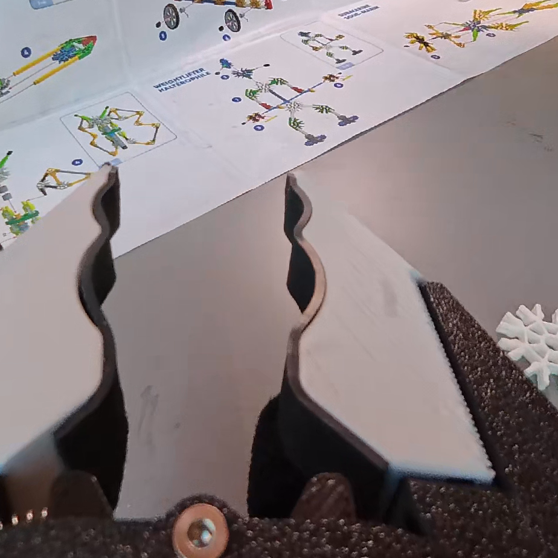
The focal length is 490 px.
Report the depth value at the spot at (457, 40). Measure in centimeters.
Roughly 39.2 cm from the viewpoint.
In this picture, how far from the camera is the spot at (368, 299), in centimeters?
I'd say 9.4 cm.
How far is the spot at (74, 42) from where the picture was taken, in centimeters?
The camera is 29.2 cm from the spot at (74, 42).
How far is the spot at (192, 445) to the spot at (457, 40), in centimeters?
About 36.8 cm, straight-line.
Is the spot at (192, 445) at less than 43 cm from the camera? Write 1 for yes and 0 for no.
1
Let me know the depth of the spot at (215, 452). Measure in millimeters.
The spot at (215, 452) sits about 184 mm away.
